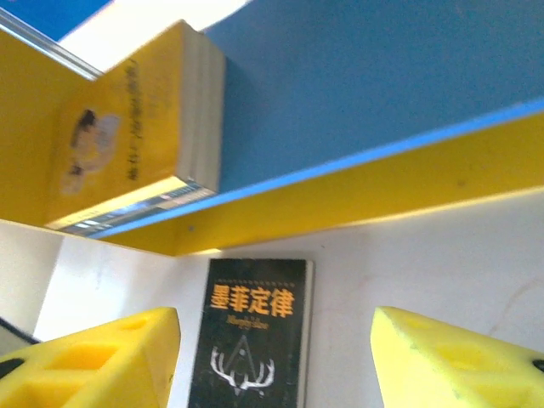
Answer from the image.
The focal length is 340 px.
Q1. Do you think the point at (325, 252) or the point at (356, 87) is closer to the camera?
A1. the point at (356, 87)

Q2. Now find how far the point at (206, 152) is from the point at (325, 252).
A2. 168 mm

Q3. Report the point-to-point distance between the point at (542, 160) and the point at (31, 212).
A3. 465 mm

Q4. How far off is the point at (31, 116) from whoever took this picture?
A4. 360 mm

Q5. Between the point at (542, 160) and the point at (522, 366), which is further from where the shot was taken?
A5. the point at (542, 160)

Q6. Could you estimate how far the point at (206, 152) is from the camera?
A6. 262 mm

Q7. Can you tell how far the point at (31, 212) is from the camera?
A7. 338 mm

